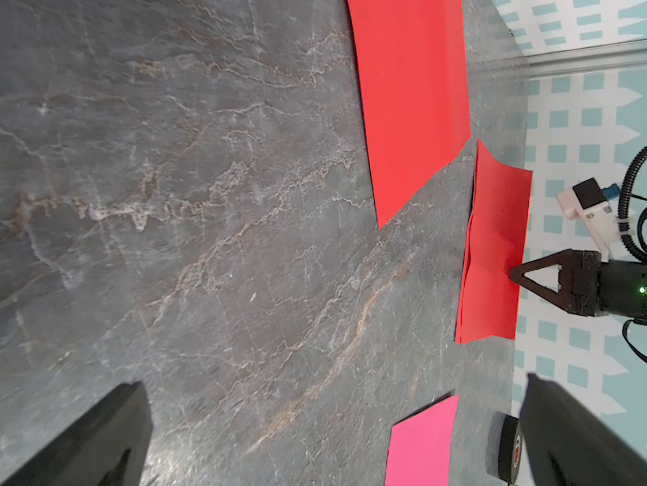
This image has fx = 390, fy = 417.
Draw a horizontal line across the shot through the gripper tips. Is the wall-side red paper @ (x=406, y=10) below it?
no

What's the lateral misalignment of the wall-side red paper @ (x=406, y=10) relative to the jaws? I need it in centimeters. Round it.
6 centimeters to the right

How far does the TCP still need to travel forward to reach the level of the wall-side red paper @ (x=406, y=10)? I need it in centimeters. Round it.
around 24 centimeters

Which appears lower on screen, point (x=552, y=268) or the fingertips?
the fingertips

